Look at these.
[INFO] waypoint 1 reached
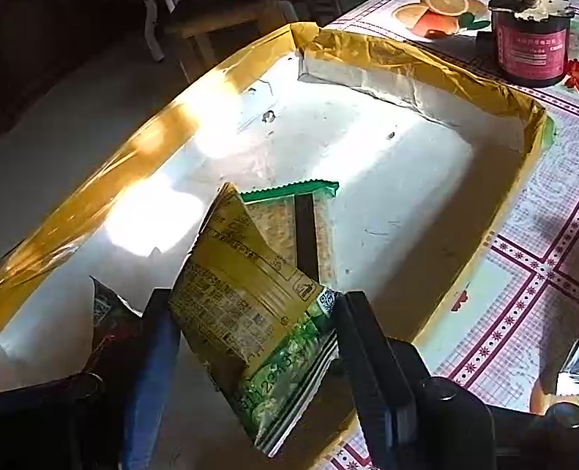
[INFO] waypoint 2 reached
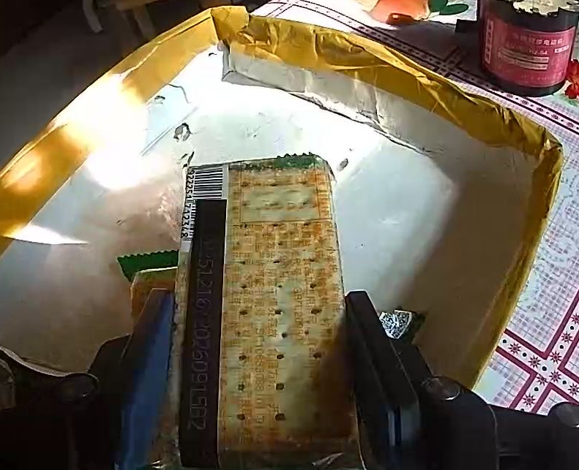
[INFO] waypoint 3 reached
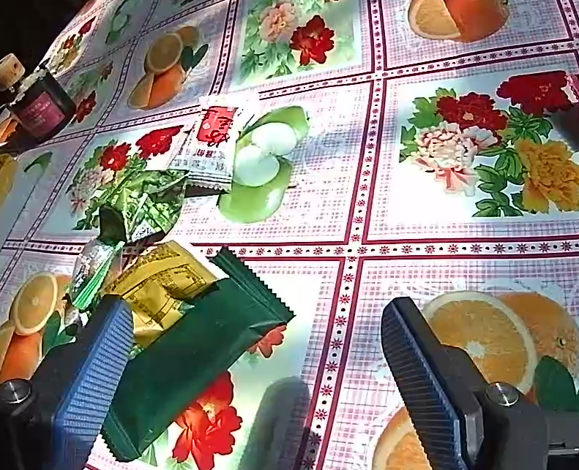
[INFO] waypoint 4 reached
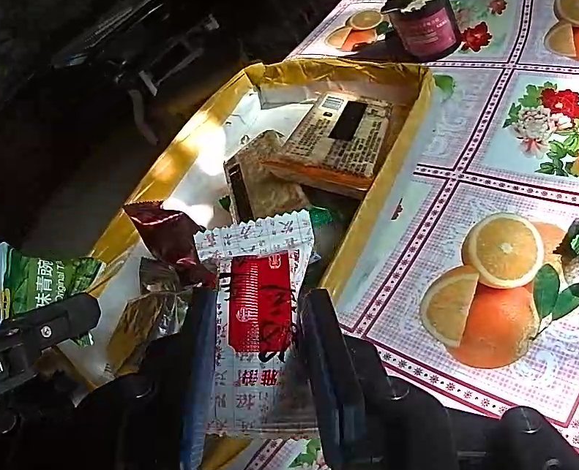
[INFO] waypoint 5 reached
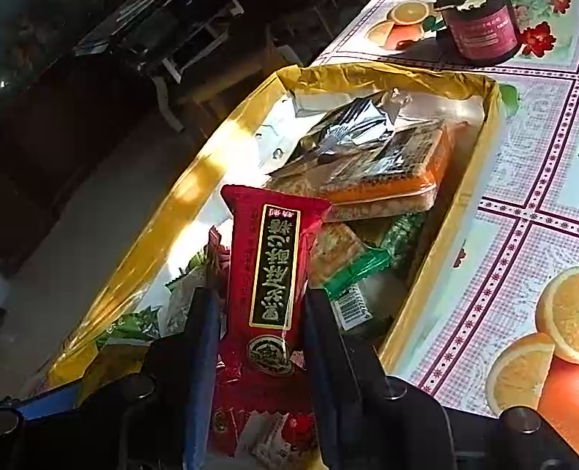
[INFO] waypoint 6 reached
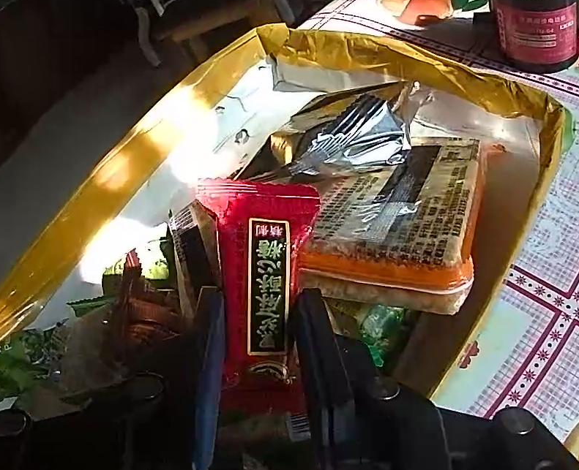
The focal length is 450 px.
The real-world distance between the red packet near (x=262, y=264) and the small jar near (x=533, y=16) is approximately 20.2 cm.
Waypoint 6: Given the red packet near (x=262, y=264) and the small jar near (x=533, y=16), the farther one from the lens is the small jar.
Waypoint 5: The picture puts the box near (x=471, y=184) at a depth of 21.9 cm.
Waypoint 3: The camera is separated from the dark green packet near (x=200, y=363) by 17.3 cm.
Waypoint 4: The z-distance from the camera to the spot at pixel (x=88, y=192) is 246.9 cm.
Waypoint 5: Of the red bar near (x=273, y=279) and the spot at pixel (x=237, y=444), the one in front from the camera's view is the red bar near (x=273, y=279).
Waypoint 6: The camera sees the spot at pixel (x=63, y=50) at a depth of 235.5 cm.
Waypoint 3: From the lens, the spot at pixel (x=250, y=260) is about 20.8 cm away.
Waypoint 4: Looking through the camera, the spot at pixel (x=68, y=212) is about 241.5 cm away.
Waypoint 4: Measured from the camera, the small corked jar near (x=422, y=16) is 33.1 cm away.
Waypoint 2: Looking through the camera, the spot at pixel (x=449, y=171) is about 18.9 cm away.
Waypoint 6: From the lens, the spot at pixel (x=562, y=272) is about 16.0 cm away.
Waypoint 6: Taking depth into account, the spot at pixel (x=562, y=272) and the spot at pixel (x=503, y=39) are 14.7 cm apart.
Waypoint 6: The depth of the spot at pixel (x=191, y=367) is 8.8 cm.
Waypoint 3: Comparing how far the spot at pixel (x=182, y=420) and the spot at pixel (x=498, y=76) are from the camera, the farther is the spot at pixel (x=498, y=76).
